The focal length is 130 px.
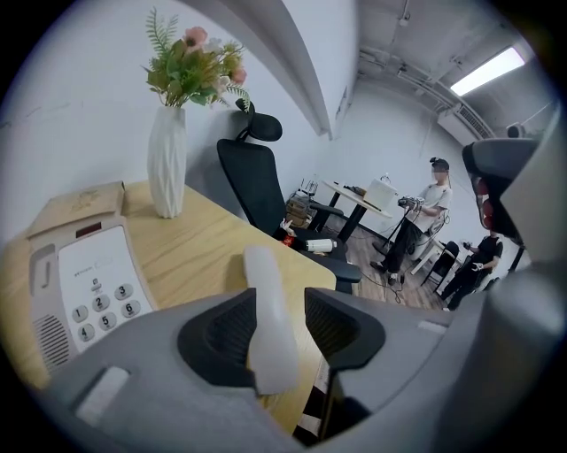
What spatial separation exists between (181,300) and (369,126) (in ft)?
11.488

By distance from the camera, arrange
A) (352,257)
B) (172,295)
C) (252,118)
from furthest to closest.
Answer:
(352,257), (252,118), (172,295)

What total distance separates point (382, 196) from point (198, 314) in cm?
157.8

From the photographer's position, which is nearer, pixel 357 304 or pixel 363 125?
pixel 357 304

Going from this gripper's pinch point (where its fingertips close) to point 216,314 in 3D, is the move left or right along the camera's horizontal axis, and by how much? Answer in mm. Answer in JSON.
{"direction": "left", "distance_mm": 42}

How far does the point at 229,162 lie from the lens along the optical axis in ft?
1.434

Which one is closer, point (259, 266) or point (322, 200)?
point (259, 266)

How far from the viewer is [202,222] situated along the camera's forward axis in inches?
10.50

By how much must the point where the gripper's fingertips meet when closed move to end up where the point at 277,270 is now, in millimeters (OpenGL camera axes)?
(-16, -17, -92)

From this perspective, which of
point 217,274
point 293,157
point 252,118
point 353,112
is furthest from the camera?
point 353,112

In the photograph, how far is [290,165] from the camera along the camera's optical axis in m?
1.464

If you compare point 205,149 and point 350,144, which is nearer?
point 205,149

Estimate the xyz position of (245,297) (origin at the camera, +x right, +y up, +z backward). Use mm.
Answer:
(-25, -49, -81)

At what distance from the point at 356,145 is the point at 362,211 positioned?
1.903 metres

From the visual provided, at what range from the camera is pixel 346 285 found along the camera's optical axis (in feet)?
1.984

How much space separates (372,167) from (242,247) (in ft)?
10.391

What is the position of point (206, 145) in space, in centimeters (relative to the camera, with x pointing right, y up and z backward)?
(-31.9, 33.6, -46.9)

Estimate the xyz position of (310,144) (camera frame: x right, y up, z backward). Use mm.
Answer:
(401, 1172, -1748)

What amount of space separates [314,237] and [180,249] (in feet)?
2.755

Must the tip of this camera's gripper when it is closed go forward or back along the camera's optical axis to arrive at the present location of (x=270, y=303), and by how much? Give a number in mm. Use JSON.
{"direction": "forward", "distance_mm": 36}

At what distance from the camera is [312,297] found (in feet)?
0.291

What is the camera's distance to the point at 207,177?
0.565m

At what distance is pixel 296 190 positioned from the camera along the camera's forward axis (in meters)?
2.213

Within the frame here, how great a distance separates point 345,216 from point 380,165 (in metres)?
1.388

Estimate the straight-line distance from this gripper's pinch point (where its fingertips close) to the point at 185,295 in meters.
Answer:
0.146

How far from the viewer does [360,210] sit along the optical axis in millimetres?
1434

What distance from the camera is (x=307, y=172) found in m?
2.337
